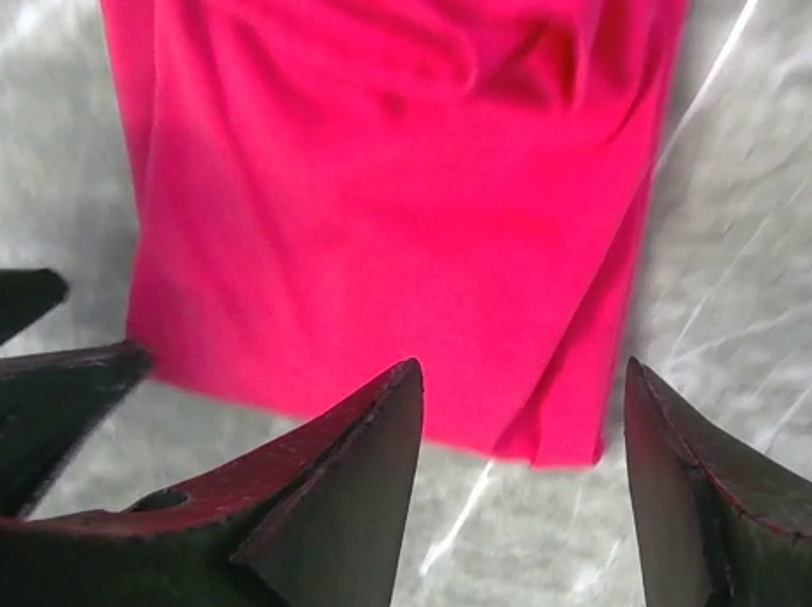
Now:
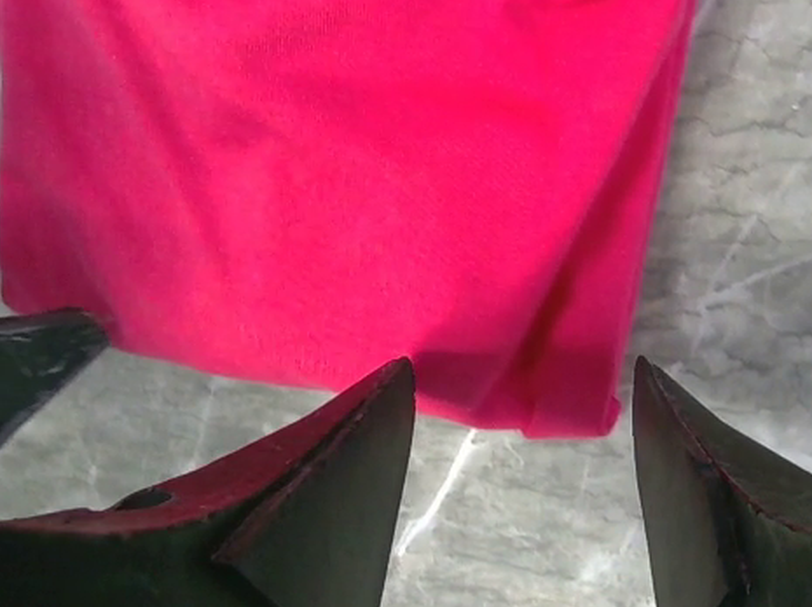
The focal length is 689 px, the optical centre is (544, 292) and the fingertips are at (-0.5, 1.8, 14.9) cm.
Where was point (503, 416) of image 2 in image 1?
[516, 451]
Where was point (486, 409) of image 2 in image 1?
[503, 445]
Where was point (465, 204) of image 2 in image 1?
[493, 291]
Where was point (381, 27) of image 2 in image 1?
[437, 171]
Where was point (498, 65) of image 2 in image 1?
[519, 198]
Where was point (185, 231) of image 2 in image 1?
[281, 307]
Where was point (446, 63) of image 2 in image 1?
[482, 196]
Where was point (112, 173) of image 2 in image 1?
[225, 263]
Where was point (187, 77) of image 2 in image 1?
[293, 200]
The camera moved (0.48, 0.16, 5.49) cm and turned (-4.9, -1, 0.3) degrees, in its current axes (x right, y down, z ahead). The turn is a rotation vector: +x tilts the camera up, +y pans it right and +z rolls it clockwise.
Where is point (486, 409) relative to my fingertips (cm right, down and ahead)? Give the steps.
Match in image 1: (503, 445)
Lens distortion: small
Without the rotation = (503, 445) rotated by (4.9, 1, -0.3) degrees = (516, 384)
Parallax in x = 516 - 486 = 30 px
Pixels from centre = 516 - 544 = -28 px
Depth = (focal length * move right - pixels from centre * move ahead) / parallax = (689 * 0.48 - (-28) * 5.49) / 30 = (330.72 - (-153.72)) / 30 = 484.44 / 30 = 16.1 cm
Right of the camera = (x - centre x) * depth / focal length = (486 - 544) * 16.1 / 689 = -1.4 cm
Down from the camera = (y - centre y) * depth / focal length = (409 - 292) * 16.1 / 689 = 2.7 cm
Offset = (right, down, depth) - fingertips = (-1.4, 2.7, 16.1) - (-0.5, 1.8, 14.9) = (-0.9, 0.9, 1.2) cm
Between the fingers? maybe
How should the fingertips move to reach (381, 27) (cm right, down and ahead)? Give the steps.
Match in image 1: (437, 171)
Lens distortion: small
Without the rotation = (437, 171) rotated by (4.9, 1, -0.3) degrees = (447, 110)
Parallax in y = 110 - 27 = 83 px
Pixels from centre = 110 - 292 = -182 px
Depth = (focal length * move down - pixels from centre * move ahead) / parallax = (689 * 0.16 - (-182) * 5.49) / 83 = (110.24 - (-999.18)) / 83 = 1109.42 / 83 = 13.4 cm
Right of the camera = (x - centre x) * depth / focal length = (381 - 544) * 13.4 / 689 = -3.2 cm
Down from the camera = (y - centre y) * depth / focal length = (27 - 292) * 13.4 / 689 = -5.2 cm
Offset = (right, down, depth) - fingertips = (-3.2, -5.2, 13.4) - (-0.5, 1.8, 14.9) = (-2.7, -7.0, -1.5) cm
Between the fingers? no
